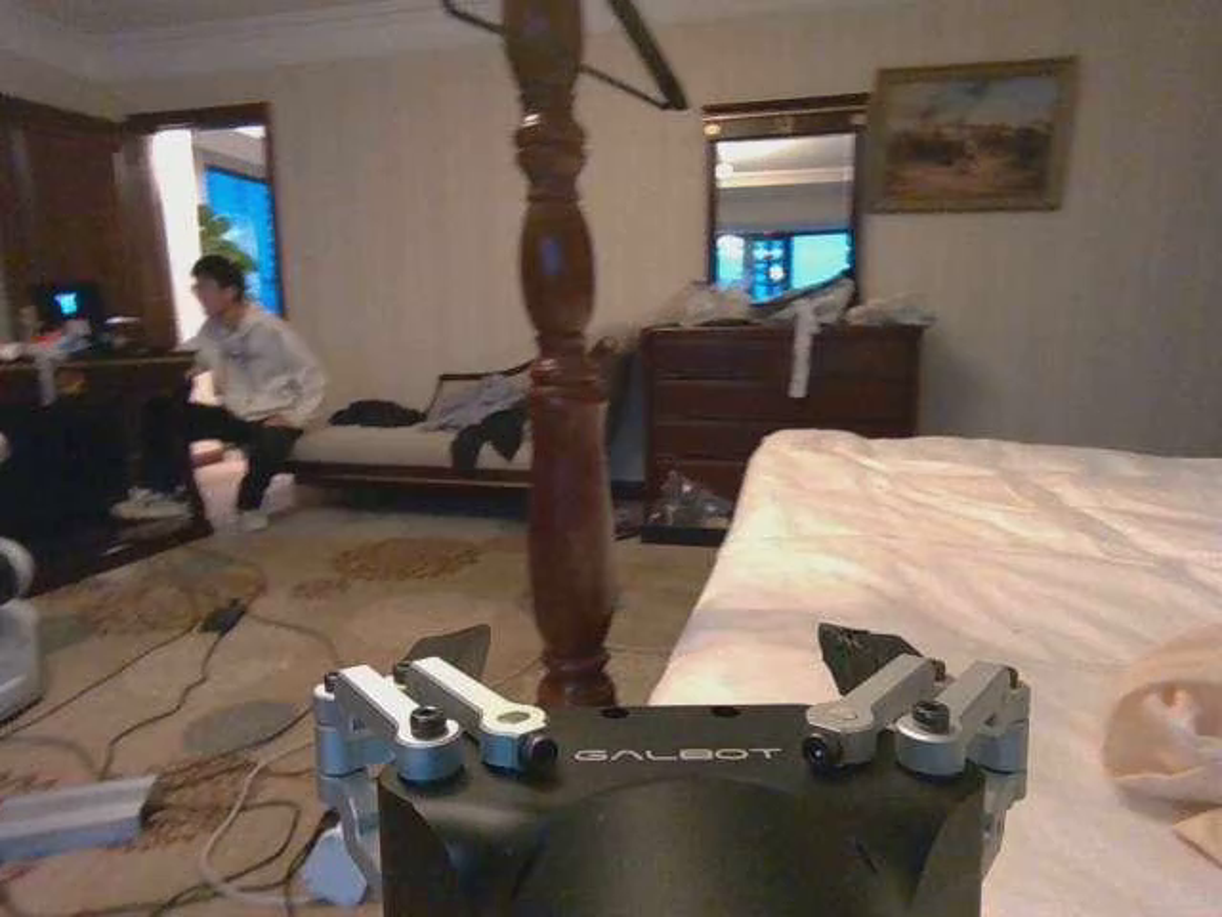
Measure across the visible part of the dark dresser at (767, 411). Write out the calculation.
Real span ≈ 114.5 cm
Endpoints: (646, 413), (916, 410)
Apparent span = √((916 - 646)² + (413 - 410)²) = 270 px
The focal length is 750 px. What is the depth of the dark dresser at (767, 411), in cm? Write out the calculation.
Depth = focal length · real span / apparent span = 750 · 114.5 / 270 = 318.1 cm
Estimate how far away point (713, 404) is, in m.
3.32
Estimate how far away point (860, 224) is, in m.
3.49
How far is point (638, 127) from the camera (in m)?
3.64
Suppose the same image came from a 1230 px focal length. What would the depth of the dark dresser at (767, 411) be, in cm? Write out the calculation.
Depth = focal length · real span / apparent span = 1230 · 114.5 / 270 = 521.6 cm
